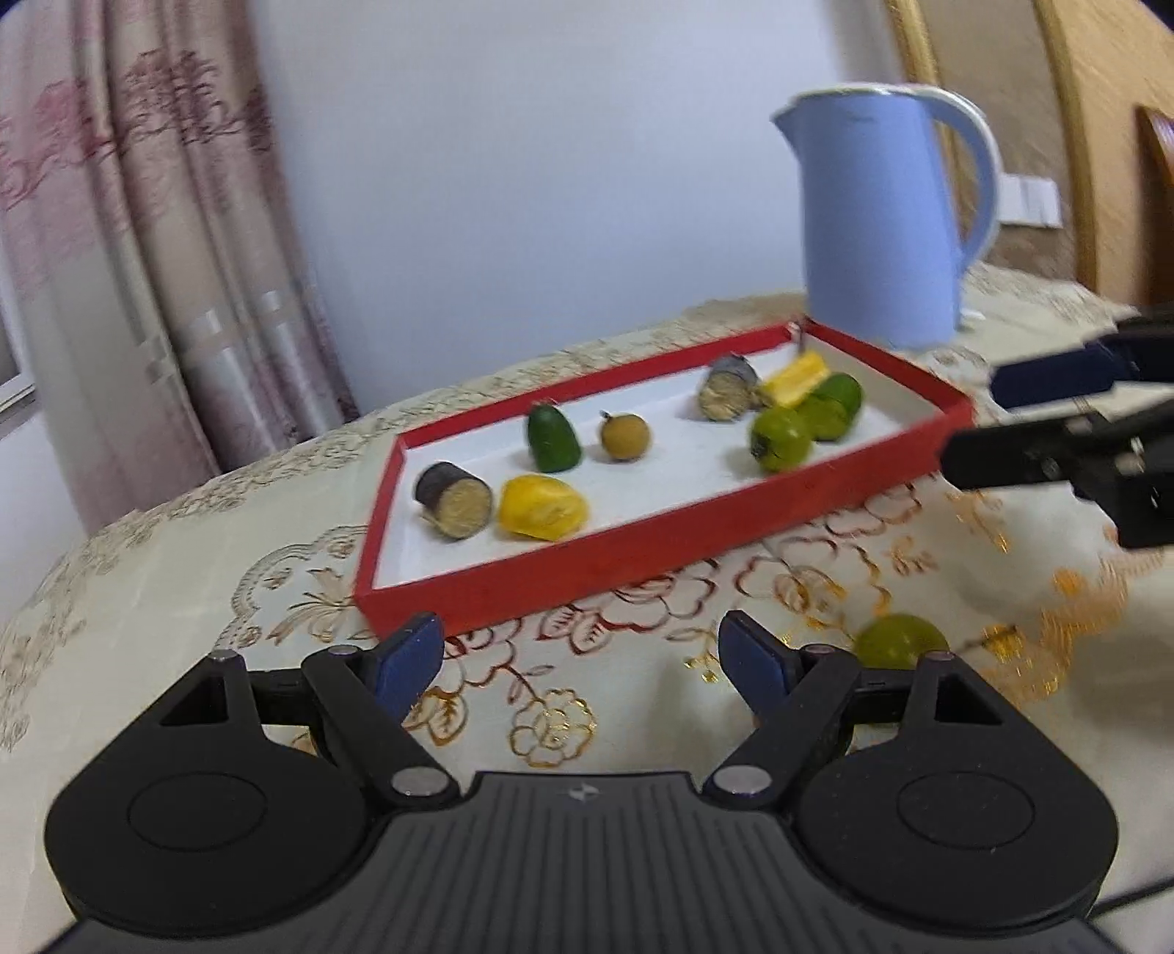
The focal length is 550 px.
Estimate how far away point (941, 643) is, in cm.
13.8
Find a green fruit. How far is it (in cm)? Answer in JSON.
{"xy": [552, 439], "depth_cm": 31.9}
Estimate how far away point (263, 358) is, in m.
0.850
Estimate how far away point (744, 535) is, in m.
0.230
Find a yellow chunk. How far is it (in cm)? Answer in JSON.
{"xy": [776, 385], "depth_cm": 32.7}
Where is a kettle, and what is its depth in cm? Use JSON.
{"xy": [886, 256], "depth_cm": 37.2}
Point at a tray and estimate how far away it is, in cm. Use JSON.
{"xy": [706, 511], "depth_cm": 21.9}
